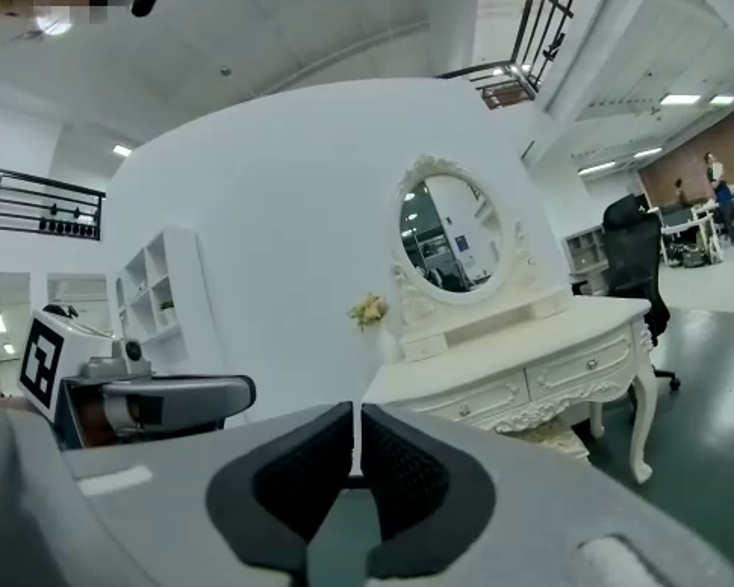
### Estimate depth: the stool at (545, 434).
That's 589 millimetres.

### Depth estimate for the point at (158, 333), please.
I'd estimate 1161 millimetres.

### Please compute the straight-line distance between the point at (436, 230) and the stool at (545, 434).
It's about 919 millimetres.

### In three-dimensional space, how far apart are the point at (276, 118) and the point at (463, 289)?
About 1529 millimetres, straight-line.

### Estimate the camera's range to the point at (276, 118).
The point at (276, 118) sits about 1220 millimetres away.

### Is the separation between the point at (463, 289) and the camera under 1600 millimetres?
yes

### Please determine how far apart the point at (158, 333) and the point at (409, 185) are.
Somewhere around 1740 millimetres.

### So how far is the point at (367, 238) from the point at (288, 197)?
roughly 526 millimetres

